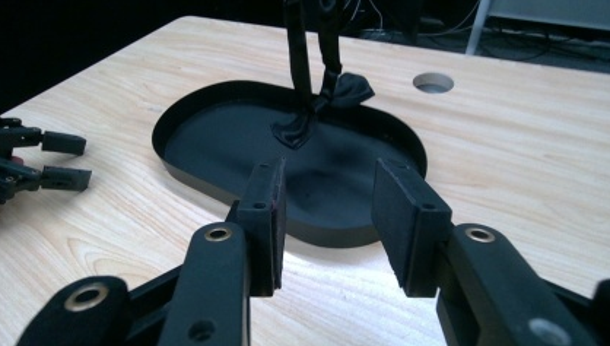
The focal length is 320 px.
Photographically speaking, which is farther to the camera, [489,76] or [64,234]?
[489,76]

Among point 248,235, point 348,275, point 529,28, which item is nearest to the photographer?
point 248,235

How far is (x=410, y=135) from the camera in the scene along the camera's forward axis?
0.300m

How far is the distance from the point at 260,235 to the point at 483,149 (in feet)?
1.002

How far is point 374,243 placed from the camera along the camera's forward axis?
256 millimetres

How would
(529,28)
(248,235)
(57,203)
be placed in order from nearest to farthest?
(248,235), (57,203), (529,28)

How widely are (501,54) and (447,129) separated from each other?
163.5 centimetres

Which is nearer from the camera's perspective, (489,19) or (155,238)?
(155,238)

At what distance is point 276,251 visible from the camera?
0.078 meters

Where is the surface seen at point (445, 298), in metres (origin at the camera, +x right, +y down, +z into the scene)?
(0.032, 0.029, 0.072)

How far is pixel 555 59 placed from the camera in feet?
5.046

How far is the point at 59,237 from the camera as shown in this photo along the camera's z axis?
29.7 centimetres

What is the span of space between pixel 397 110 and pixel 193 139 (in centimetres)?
24.2

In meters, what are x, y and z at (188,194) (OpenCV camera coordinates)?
(-0.115, 0.022, 0.315)

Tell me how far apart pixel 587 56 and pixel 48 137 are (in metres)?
2.087

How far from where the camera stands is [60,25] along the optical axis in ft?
2.664

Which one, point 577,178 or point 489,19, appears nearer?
point 577,178

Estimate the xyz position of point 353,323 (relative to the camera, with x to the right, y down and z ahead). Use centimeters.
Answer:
(3.4, 10.3, 21.7)

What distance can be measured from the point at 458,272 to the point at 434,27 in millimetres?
2090

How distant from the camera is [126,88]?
1.581ft

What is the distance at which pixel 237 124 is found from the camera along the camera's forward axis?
382mm

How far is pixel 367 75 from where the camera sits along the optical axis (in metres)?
0.430

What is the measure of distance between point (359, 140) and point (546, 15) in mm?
1476
